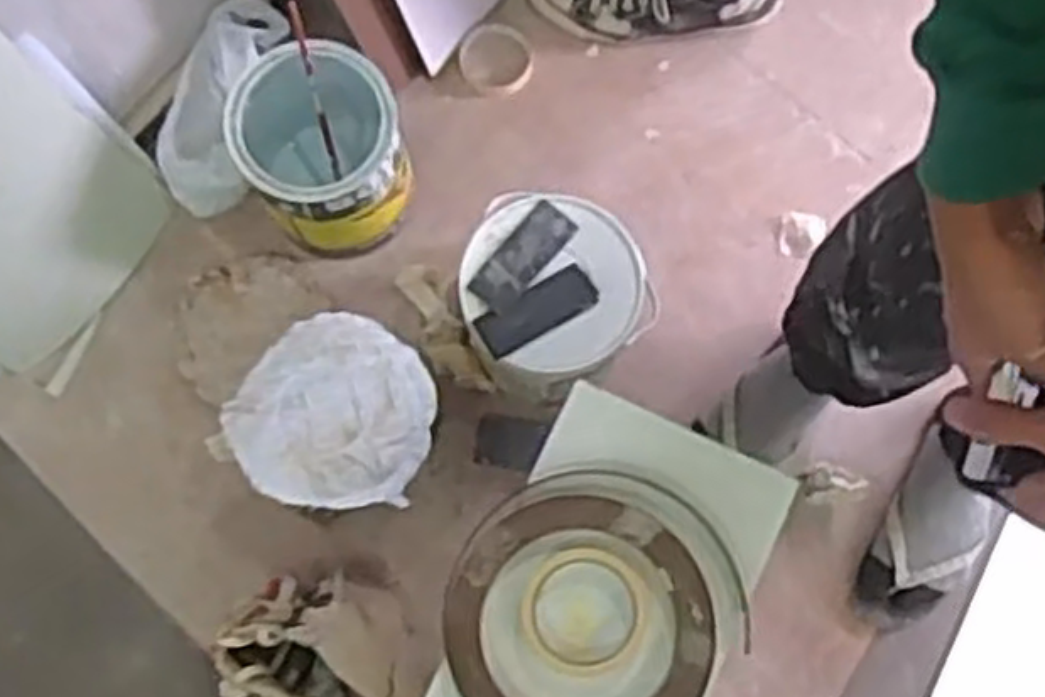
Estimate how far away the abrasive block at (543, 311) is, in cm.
112.8
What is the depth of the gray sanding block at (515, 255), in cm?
113.8
